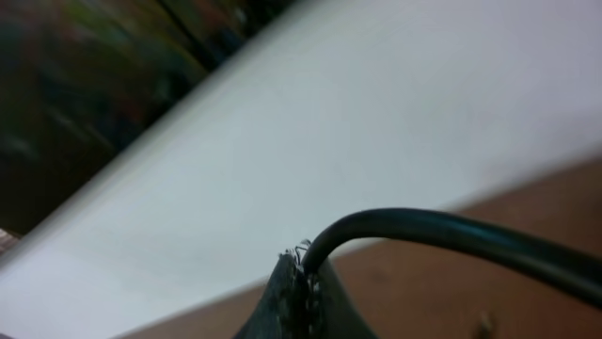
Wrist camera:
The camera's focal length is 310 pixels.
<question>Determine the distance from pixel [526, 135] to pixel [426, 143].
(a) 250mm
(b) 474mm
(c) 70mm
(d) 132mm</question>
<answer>d</answer>
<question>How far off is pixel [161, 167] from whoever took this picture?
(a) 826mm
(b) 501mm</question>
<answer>b</answer>
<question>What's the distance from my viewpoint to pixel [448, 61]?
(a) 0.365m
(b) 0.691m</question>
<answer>a</answer>
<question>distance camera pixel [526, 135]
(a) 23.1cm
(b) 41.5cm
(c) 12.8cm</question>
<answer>b</answer>
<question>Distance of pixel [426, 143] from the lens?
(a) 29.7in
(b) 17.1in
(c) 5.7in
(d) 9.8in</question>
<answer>b</answer>
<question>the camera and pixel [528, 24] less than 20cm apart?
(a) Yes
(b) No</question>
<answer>b</answer>
